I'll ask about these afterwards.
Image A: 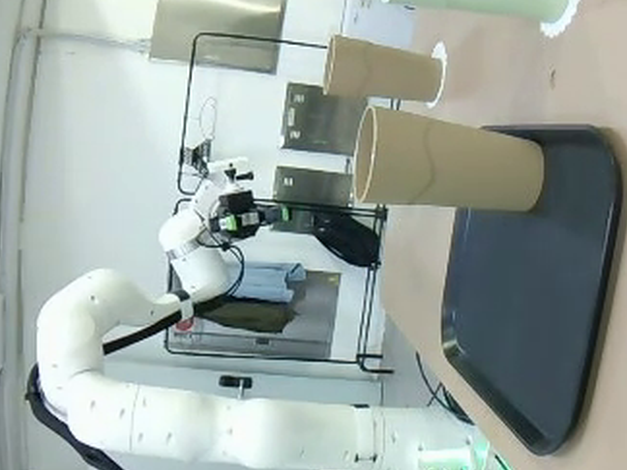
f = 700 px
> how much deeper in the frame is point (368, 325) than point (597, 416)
Compared with point (597, 416), point (368, 325) is farther from the lens by 4.028 m.
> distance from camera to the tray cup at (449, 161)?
The tray cup at (449, 161) has a depth from the camera of 0.575 m.
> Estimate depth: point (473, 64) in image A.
Looking through the camera, point (473, 64) in image A is about 0.829 m away.
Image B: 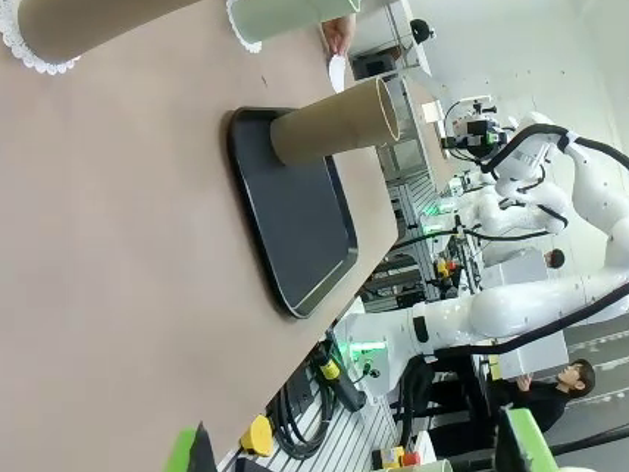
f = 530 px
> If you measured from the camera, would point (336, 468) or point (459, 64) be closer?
Of point (336, 468) and point (459, 64), nearest the camera position is point (336, 468).
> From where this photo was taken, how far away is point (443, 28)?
Point (443, 28) is at a depth of 4.636 m.
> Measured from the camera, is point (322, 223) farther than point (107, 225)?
yes
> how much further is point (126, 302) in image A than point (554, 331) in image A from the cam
Point (126, 302) in image A is more remote from the camera than point (554, 331) in image A by 0.636 m.
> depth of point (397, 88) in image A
The depth at point (397, 88) in image A is 0.948 m.
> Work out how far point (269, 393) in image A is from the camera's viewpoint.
The distance from the camera to point (269, 393) in image A is 4.400 m.
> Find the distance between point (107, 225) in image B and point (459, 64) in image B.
Taking depth into account, point (107, 225) in image B and point (459, 64) in image B are 4.923 m apart.
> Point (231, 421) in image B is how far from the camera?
Along the camera's viewing axis, point (231, 421) in image B is 0.457 m out.
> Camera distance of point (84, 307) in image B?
The range from the camera to point (84, 307) in image B is 0.334 m.
